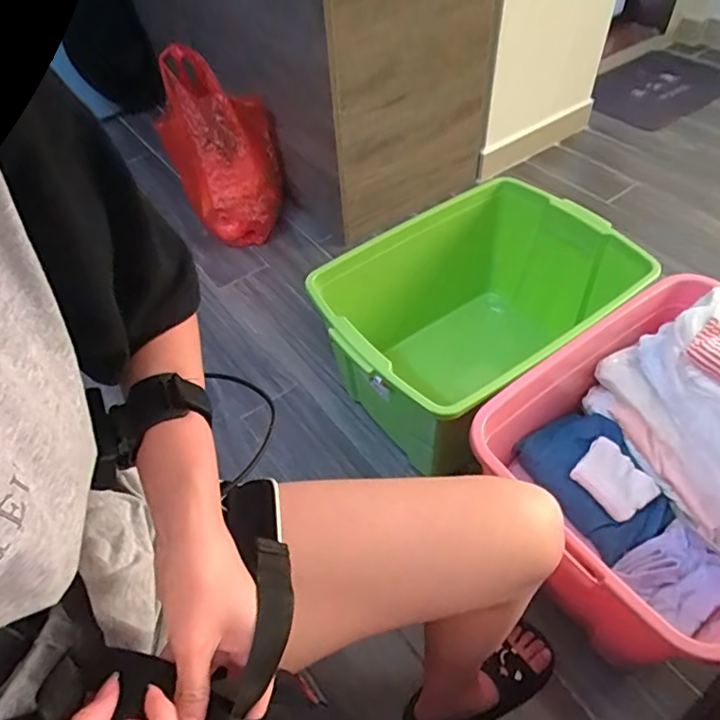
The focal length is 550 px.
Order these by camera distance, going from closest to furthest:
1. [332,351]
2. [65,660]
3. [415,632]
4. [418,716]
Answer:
[65,660], [418,716], [415,632], [332,351]

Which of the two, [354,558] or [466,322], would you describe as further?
[466,322]

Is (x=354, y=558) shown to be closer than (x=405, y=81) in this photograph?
Yes

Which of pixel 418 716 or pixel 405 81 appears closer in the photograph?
pixel 418 716

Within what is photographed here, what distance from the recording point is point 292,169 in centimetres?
154.8

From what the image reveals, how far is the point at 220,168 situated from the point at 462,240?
63.6 centimetres

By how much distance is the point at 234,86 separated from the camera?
156.5 cm

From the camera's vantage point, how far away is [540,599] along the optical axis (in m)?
0.904

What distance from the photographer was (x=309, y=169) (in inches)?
58.43

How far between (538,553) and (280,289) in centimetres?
107.0

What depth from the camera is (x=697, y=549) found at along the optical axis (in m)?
0.841

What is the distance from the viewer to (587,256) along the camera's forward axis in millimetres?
1106

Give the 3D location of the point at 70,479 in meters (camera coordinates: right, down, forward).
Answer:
(-0.146, 0.060, 0.278)

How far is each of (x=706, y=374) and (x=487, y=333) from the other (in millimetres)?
600

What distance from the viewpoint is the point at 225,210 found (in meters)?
1.459

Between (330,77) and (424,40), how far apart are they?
25.3 centimetres

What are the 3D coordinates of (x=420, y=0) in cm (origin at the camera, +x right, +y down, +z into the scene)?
(13.2, -78.0, 119.6)

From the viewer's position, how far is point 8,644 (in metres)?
0.306

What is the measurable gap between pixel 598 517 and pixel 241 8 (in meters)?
1.315

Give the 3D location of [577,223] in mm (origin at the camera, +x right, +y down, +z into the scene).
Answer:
(426, -267, 1079)

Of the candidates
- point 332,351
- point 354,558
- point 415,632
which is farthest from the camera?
point 332,351

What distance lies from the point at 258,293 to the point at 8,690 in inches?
46.50

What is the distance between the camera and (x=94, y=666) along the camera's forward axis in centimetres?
31.2
